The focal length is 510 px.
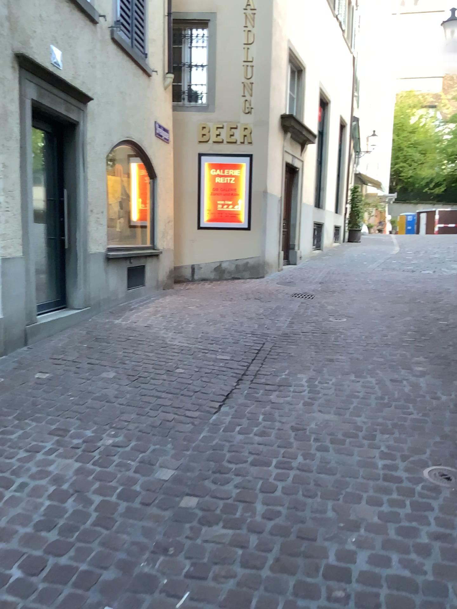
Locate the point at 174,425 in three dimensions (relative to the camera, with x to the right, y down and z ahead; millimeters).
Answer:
(-329, 782, 3092)

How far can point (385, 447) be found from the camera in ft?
9.23

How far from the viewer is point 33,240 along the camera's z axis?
460cm

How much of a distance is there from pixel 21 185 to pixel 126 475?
2753 millimetres

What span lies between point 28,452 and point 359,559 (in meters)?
1.70

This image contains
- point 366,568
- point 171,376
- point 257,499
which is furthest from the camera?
point 171,376

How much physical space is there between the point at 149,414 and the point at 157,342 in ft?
5.34

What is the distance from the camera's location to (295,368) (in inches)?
166

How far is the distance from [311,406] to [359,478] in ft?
3.07

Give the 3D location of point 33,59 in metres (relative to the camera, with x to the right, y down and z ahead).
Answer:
(-1.63, -2.00, 4.24)

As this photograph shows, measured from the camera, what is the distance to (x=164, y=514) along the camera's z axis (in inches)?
87.0

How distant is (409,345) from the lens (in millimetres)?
4855

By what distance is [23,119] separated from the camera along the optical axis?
4.17 meters

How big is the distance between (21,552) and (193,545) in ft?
2.13

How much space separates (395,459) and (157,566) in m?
1.40

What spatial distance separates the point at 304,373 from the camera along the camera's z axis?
4094 mm

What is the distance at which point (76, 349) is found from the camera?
4.44 meters

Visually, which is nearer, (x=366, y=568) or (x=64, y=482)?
(x=366, y=568)

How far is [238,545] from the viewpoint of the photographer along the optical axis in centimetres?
200

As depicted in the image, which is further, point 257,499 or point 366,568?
point 257,499

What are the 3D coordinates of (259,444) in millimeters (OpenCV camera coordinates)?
(181, 834, 2869)

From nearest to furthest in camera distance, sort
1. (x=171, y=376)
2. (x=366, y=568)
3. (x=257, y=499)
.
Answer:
(x=366, y=568)
(x=257, y=499)
(x=171, y=376)
